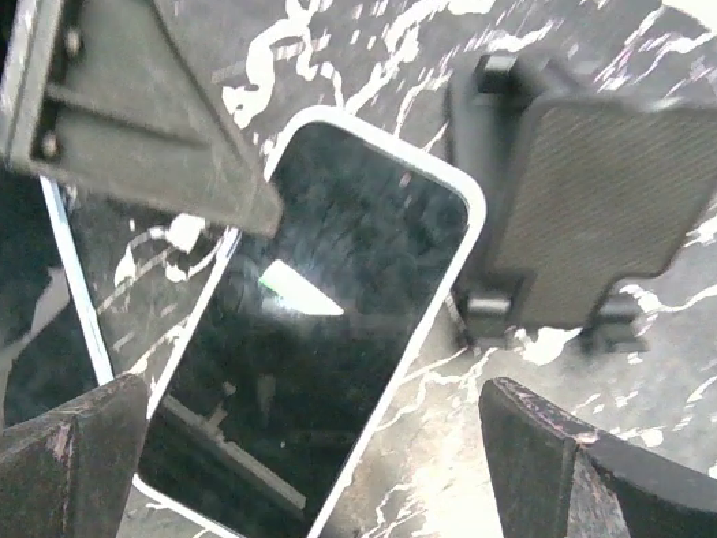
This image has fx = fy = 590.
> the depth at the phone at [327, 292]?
21.0 cm
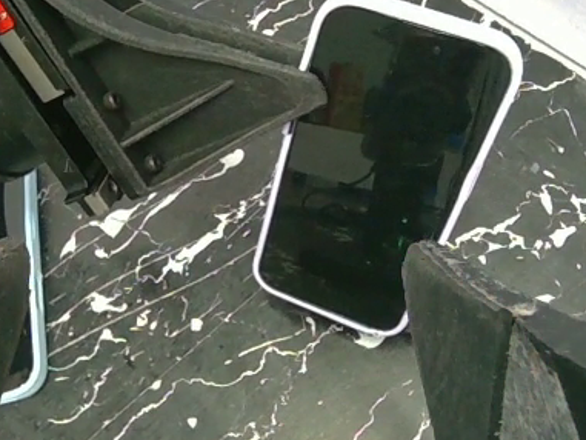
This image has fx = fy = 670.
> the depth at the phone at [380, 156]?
26.0 cm
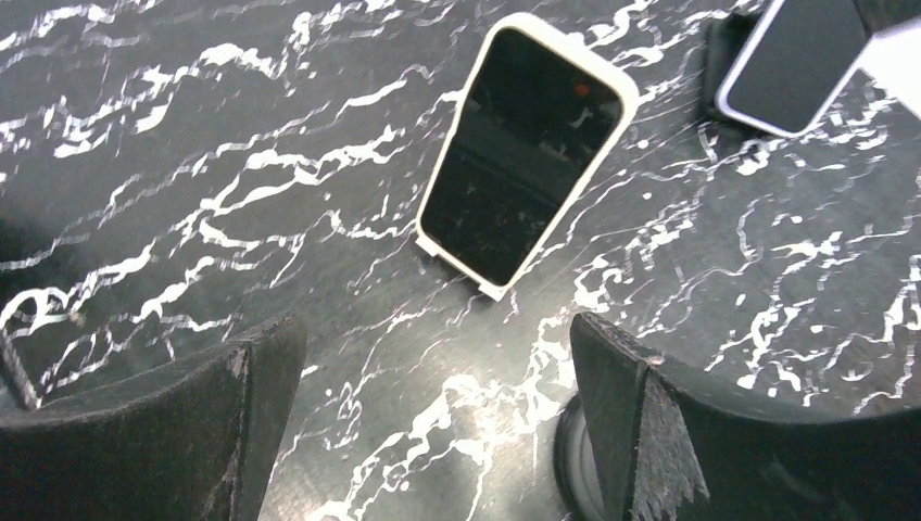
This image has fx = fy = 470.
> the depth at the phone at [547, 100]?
21.5 cm
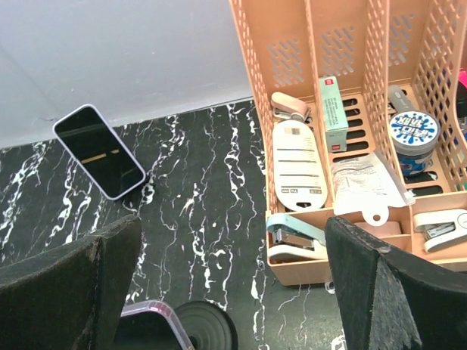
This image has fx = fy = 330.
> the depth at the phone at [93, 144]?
52.4 cm
